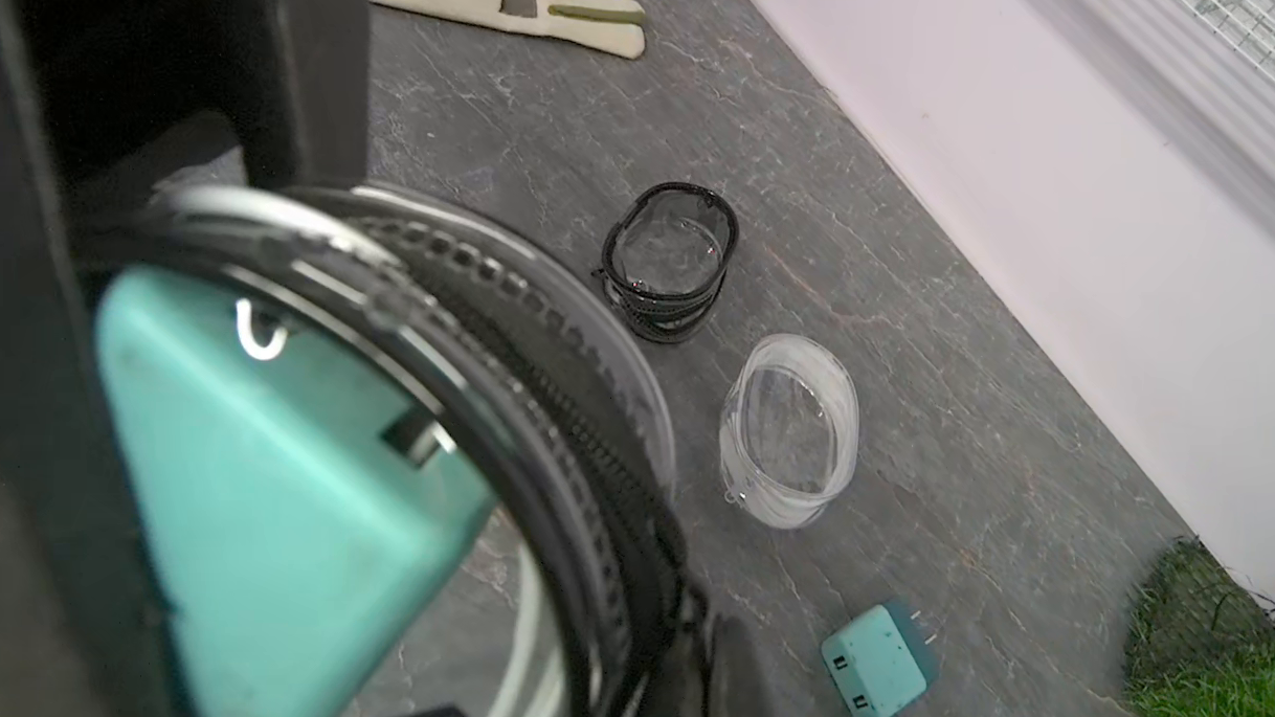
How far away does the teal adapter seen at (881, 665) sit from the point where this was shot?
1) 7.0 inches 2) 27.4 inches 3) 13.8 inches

3

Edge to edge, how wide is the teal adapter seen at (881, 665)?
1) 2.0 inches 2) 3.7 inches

1

